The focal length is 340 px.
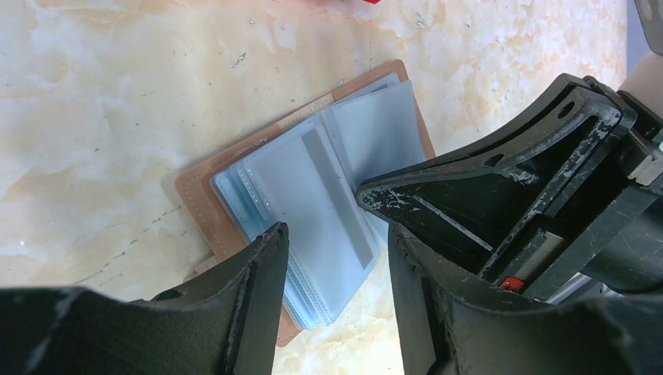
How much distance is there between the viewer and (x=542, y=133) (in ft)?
0.44

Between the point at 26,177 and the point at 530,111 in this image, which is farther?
the point at 530,111

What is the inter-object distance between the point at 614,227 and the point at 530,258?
1.31 inches

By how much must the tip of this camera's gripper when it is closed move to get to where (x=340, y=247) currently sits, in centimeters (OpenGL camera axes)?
(0.2, -1.3, -3.4)

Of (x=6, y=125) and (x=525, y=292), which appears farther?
(x=525, y=292)

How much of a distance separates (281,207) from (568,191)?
0.12m

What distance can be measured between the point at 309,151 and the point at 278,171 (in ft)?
0.07

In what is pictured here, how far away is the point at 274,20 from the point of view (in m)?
0.18

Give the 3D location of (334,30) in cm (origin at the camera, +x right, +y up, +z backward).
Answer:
(-0.2, 9.2, -19.7)

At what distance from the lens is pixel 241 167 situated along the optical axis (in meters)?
0.15

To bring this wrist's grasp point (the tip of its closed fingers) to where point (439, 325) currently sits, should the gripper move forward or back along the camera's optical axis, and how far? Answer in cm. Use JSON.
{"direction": "back", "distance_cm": 7.7}

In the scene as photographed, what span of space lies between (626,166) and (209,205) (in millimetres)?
166

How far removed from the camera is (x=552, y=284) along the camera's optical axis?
0.15m

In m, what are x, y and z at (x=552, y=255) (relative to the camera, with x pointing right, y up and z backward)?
(0.091, -0.029, -0.142)

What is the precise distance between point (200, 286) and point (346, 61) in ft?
0.53

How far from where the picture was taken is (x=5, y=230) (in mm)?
120

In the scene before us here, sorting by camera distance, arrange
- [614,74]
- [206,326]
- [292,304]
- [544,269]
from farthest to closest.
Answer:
[614,74]
[292,304]
[544,269]
[206,326]

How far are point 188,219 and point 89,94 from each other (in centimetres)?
6.4

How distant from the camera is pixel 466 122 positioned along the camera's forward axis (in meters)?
0.27

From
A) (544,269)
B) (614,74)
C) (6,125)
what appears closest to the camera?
(6,125)

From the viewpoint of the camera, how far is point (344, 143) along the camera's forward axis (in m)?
0.19

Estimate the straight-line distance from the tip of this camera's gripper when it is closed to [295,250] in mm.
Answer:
28

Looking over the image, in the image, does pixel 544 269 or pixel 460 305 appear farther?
pixel 544 269

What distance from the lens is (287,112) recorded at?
7.16 inches

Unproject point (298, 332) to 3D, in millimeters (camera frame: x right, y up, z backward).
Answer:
(-21, -79, -184)

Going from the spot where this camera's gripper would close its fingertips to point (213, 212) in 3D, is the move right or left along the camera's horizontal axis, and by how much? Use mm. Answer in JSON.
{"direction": "left", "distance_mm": 59}

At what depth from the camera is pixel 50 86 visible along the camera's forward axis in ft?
0.41
